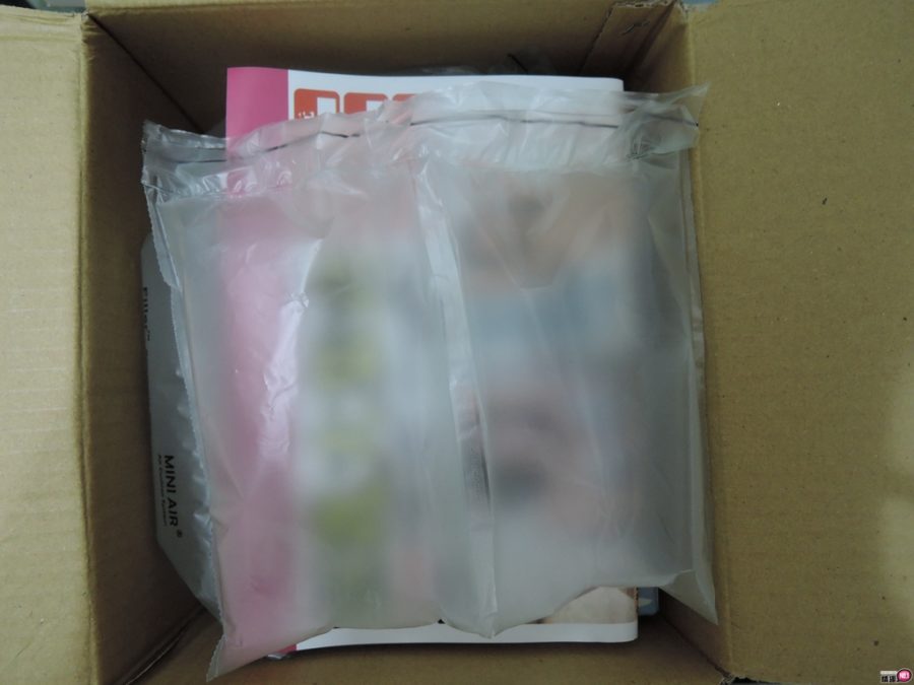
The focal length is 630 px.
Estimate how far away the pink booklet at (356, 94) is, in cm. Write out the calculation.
Edges: (430, 77), (430, 642)
Physical span ≈ 29.4 cm
Span in pixels = 642 − 77 = 565 px
Distance from the camera = focal length × physical span ÷ span in pixels = 630 × 29.4 ÷ 565 = 32.8 cm
